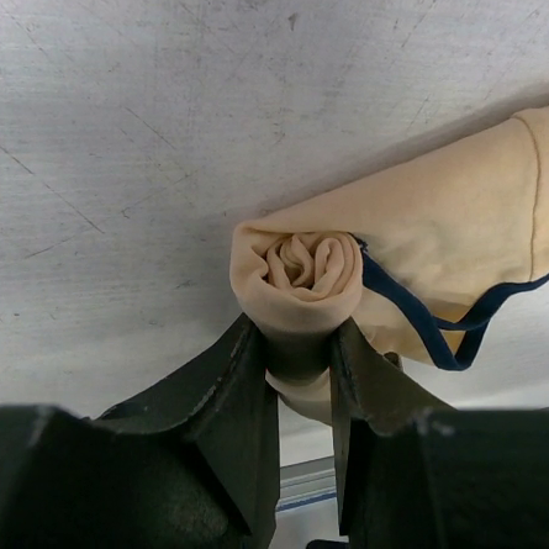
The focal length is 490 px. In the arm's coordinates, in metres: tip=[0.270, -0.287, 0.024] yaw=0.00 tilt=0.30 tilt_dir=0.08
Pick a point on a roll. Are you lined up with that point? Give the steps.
Roll: at (301, 272)
Spot straight below the gripper: (300, 314)
Error right in the picture ~ 0.001 m
Error up in the picture ~ 0.025 m
Picture right, in the arm's axes = (cos(yaw), sin(yaw)) = (cos(0.00), sin(0.00)) = (1.000, 0.000)
Picture up, in the arm's axes = (-sin(yaw), cos(yaw)) = (0.000, 1.000)
Move = error right * picture right + error up * picture up = 0.001 * (1.000, 0.000) + 0.025 * (0.000, 1.000) = (0.001, 0.025) m
New position = tip + move = (0.270, -0.287) + (0.001, 0.025) = (0.271, -0.262) m
Distance to move = sqrt(0.001**2 + 0.025**2) = 0.025 m
Lined up (within 0.02 m)? 0.025 >= 0.02, so no
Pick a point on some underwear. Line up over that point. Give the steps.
Underwear: at (468, 221)
Spot straight below the gripper: (300, 314)
Error right in the picture ~ 0.053 m
Error up in the picture ~ 0.023 m
Picture right, in the arm's axes = (cos(yaw), sin(yaw)) = (cos(0.00), sin(0.00)) = (1.000, 0.000)
Picture up, in the arm's axes = (-sin(yaw), cos(yaw)) = (0.000, 1.000)
Move = error right * picture right + error up * picture up = 0.053 * (1.000, 0.000) + 0.023 * (0.000, 1.000) = (0.053, 0.023) m
New position = tip + move = (0.270, -0.287) + (0.053, 0.023) = (0.323, -0.264) m
Distance to move = sqrt(0.053**2 + 0.023**2) = 0.058 m
Lined up before the move (within 0.02 m)? 0.058 >= 0.02, so no
